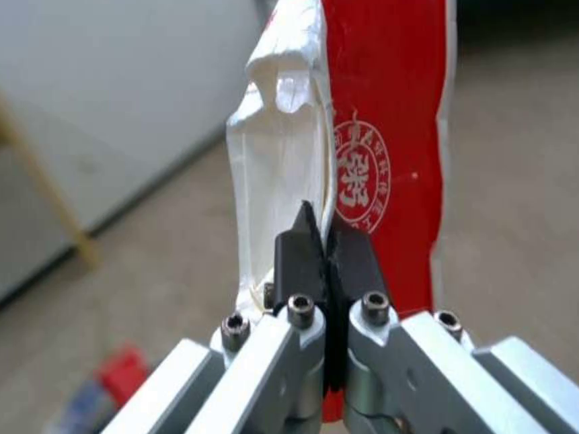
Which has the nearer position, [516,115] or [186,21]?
[516,115]

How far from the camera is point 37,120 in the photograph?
1804 mm

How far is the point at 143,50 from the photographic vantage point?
6.685 ft

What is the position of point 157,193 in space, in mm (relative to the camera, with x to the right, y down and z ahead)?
(-820, -107, 2039)

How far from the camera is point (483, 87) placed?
1.22 meters

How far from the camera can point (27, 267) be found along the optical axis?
1855 mm

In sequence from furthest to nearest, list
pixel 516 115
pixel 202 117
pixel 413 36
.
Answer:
1. pixel 202 117
2. pixel 516 115
3. pixel 413 36

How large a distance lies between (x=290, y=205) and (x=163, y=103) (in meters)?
2.23

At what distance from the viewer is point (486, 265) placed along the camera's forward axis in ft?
2.24

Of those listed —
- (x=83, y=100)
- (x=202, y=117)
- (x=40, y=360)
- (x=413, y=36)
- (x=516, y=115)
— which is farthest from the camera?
(x=202, y=117)

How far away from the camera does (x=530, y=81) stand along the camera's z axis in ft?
3.62

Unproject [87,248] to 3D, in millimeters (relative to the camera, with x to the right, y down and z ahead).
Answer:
(-1028, 123, 1656)

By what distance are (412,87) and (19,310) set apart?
2137 mm

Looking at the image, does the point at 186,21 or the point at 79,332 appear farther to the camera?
the point at 186,21

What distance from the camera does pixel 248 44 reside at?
7.852 feet

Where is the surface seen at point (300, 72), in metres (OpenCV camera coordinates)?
(0.004, -0.043, 0.131)

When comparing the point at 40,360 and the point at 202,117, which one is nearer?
the point at 40,360

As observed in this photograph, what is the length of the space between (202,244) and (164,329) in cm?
33.9

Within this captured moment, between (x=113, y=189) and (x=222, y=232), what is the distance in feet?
3.82

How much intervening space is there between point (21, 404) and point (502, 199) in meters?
1.51

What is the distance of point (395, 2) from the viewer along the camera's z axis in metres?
0.16

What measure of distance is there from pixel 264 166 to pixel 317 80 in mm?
39

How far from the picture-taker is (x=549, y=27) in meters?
1.30
